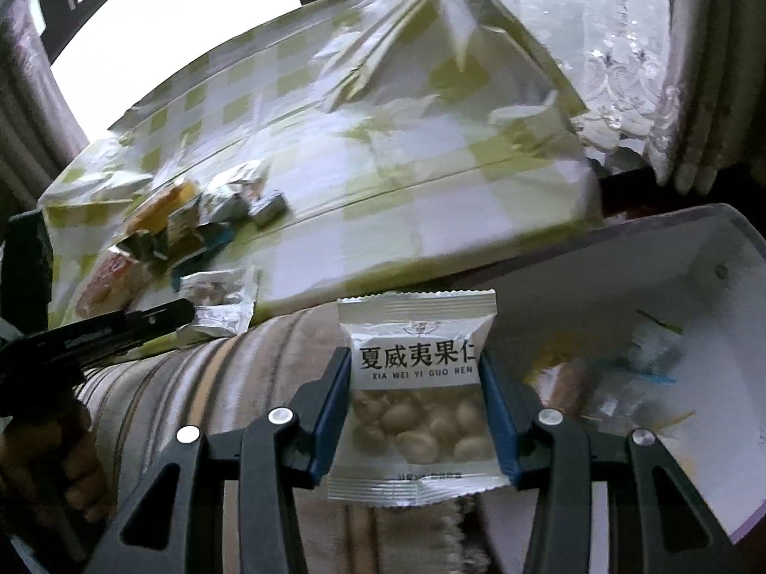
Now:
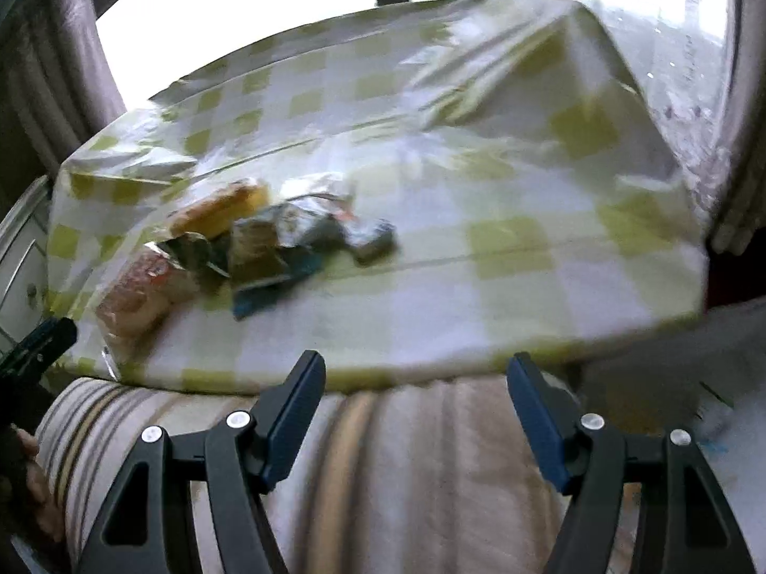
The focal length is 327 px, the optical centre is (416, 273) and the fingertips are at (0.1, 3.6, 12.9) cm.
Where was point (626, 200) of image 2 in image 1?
[500, 131]
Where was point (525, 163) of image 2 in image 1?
[409, 119]
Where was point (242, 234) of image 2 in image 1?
[173, 223]
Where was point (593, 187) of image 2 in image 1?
[469, 127]
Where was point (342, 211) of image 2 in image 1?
[252, 191]
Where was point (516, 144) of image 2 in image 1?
[402, 104]
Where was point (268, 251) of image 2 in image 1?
[190, 230]
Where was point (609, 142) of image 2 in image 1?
[481, 84]
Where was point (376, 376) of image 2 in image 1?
[259, 313]
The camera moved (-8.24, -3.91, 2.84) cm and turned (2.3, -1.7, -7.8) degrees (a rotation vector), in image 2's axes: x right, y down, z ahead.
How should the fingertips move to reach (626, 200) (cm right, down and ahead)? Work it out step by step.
Same point in image 1: (500, 131)
Lens distortion: too large to triangulate
Depth by eye ≈ 23.1 cm
Right of the camera ≈ 17.8 cm
Down from the camera ≈ -6.2 cm
From the fingertips = (right, down, depth) - fingertips = (17.8, -6.2, 23.1) - (0.1, 3.6, 12.9) = (17.7, -9.8, 10.2) cm
Between the fingers? no
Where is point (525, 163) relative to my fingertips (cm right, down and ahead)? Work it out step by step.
Same point in image 1: (409, 119)
Lens distortion: too large to triangulate
Depth by eye ≈ 28.6 cm
Right of the camera ≈ 10.3 cm
Down from the camera ≈ -10.5 cm
From the fingertips = (right, down, depth) - fingertips = (10.3, -10.5, 28.6) - (0.1, 3.6, 12.9) = (10.2, -14.1, 15.7) cm
Between the fingers? no
